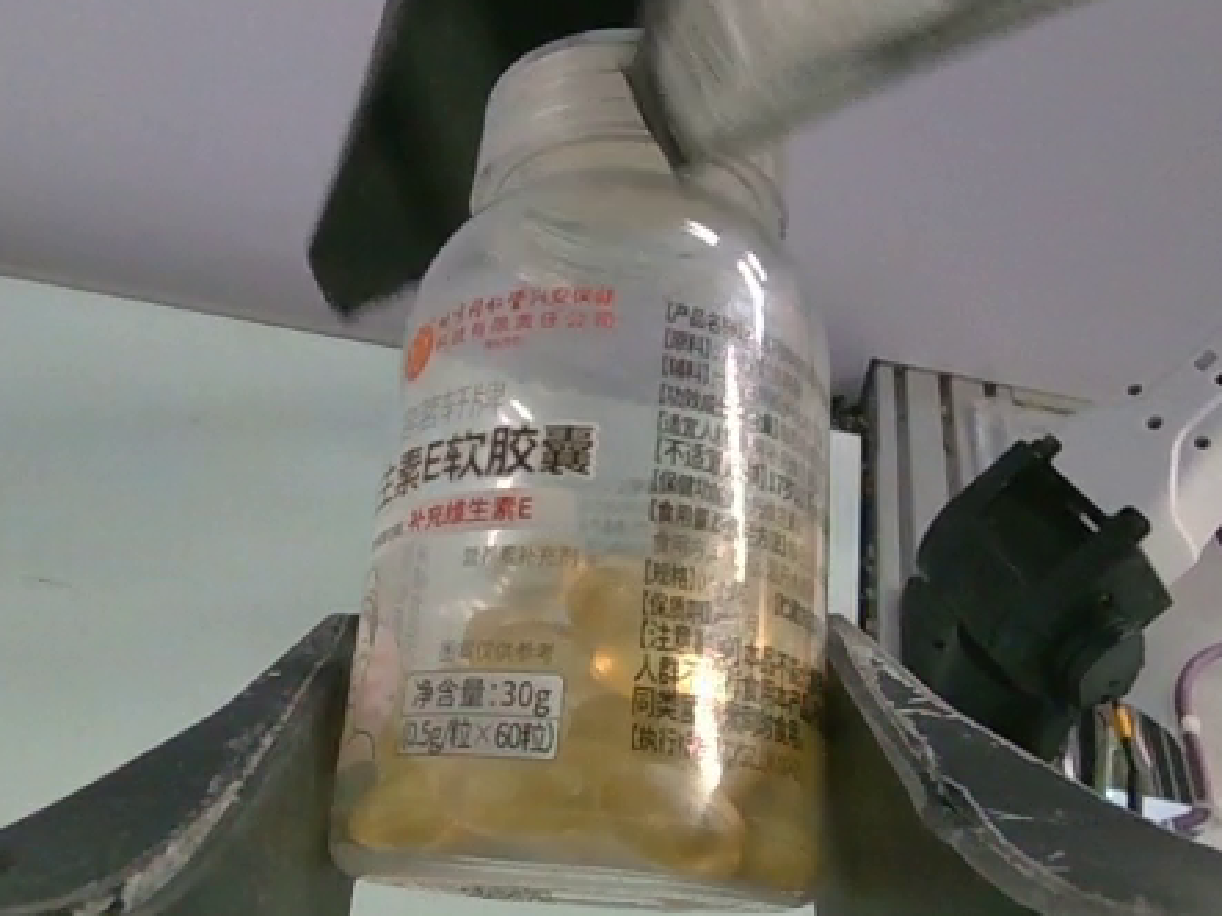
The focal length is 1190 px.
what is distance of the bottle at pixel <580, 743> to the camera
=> 105 mm
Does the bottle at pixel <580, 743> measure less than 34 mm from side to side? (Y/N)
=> N
